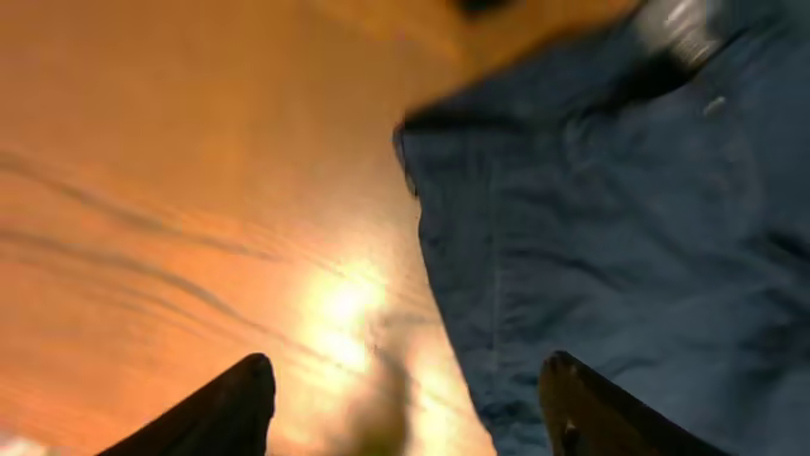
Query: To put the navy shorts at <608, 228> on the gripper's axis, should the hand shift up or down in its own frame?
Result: Shift down.
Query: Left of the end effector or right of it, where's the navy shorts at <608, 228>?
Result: Right, as far as I can tell.
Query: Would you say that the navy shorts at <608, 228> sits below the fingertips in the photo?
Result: No.
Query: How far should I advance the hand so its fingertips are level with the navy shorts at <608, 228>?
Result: About 20.2 centimeters, forward only.
